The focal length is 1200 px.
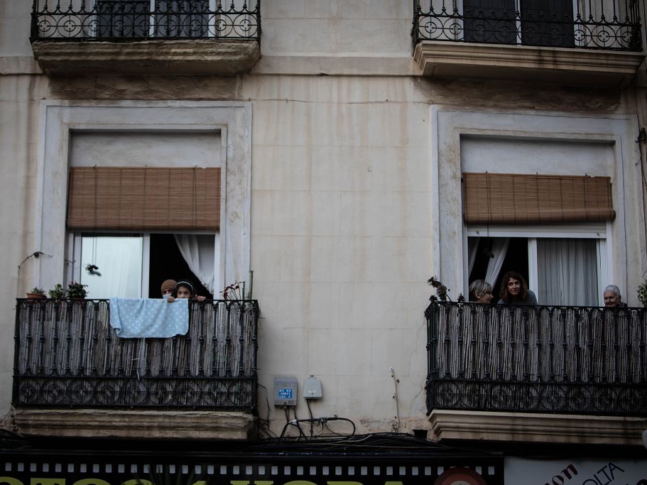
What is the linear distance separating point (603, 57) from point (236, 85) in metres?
4.24

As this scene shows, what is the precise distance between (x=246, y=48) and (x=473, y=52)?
258 centimetres

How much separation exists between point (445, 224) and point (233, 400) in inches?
124

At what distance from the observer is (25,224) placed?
13.6 m

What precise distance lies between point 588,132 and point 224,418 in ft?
17.8

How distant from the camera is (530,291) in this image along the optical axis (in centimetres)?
1378

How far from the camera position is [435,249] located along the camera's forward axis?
44.4 ft

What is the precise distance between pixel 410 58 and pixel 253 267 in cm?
309

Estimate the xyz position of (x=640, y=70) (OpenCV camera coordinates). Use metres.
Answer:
(3.77, -2.04, 14.30)

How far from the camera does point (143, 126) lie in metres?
13.9

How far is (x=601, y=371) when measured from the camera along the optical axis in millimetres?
12907

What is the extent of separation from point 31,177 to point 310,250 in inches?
130

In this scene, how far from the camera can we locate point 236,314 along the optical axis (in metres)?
12.9

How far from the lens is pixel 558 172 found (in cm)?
1415

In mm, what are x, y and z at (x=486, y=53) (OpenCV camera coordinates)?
(1852, -2152, 13687)

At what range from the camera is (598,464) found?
42.4 ft

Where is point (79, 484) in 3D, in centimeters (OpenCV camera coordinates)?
(-258, 256, 1265)

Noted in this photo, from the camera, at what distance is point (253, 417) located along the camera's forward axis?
12.7m
